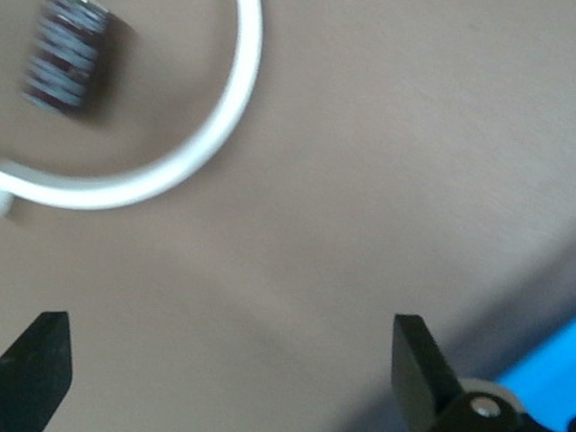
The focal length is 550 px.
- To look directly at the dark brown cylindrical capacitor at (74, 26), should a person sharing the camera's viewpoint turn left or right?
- Left
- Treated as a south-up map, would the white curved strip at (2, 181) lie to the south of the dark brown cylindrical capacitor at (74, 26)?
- No
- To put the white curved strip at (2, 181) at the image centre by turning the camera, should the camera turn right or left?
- Left
